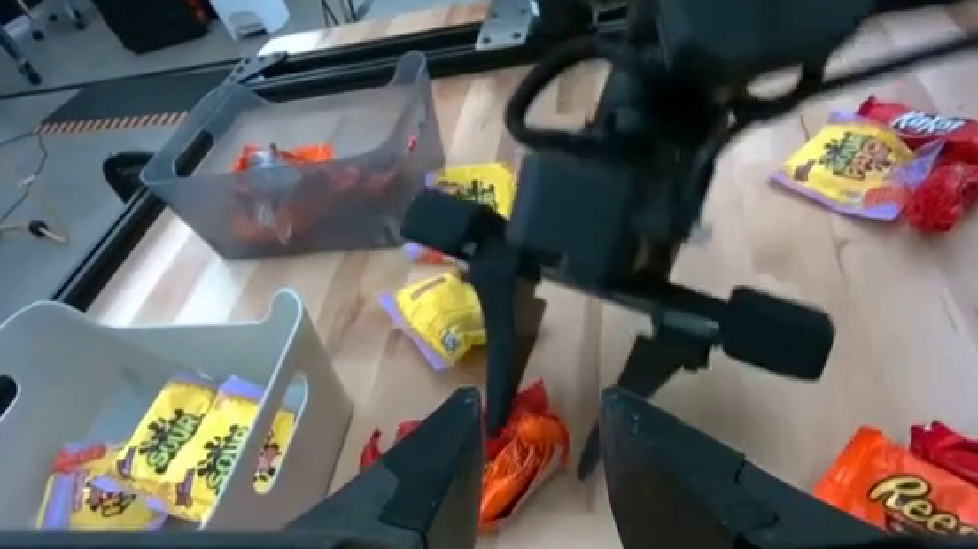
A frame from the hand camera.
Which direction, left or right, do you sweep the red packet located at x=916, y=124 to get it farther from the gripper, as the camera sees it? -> right
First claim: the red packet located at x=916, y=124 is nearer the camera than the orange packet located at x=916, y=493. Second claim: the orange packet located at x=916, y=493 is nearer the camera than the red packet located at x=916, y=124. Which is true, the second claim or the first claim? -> the second claim
